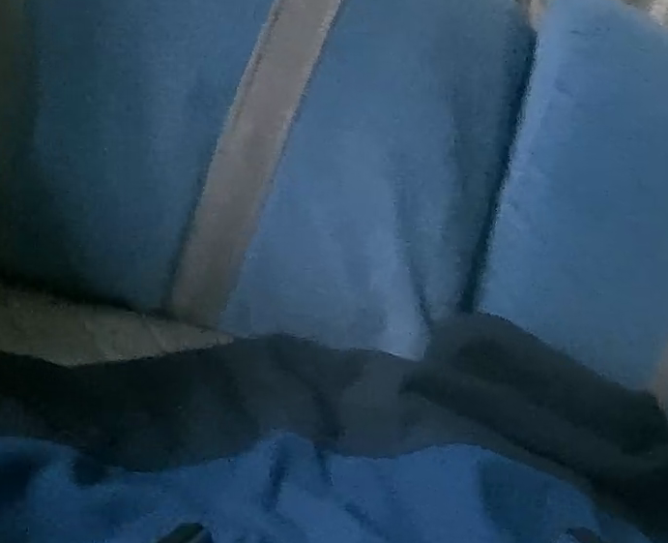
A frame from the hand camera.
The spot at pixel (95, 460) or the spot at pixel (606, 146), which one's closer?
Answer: the spot at pixel (95, 460)
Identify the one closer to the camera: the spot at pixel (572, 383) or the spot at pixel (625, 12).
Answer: the spot at pixel (572, 383)
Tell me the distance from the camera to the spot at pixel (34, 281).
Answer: approx. 49.4 cm
